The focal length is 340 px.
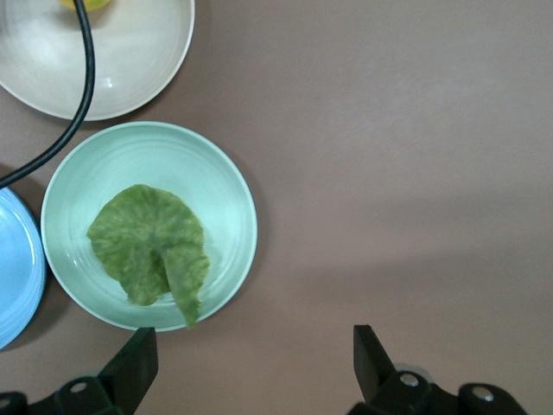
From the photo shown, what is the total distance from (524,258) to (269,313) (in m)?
0.28

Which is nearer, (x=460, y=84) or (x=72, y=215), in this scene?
(x=72, y=215)

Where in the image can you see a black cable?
[90,78]

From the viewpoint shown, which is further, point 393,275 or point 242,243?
point 393,275

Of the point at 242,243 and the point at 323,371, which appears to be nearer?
the point at 242,243

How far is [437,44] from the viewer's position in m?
0.33

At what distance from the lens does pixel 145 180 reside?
0.32 m

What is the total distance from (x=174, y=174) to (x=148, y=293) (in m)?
0.12

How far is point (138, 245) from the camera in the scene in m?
0.32

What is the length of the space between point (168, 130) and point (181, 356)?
8.93 inches

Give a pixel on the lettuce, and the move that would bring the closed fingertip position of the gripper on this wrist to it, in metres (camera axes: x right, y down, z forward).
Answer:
(152, 246), offset (-0.109, -0.024, 0.152)

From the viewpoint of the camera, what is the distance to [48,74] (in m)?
0.30

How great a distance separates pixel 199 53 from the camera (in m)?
0.32

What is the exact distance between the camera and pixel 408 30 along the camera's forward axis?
324 millimetres

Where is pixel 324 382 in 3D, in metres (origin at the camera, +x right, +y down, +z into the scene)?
(0.049, 0.185, 0.354)

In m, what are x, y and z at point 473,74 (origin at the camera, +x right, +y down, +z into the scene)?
(0.195, -0.134, 0.331)

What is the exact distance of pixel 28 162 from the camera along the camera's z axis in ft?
1.03

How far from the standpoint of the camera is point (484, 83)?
1.089ft

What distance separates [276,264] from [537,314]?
0.29 meters
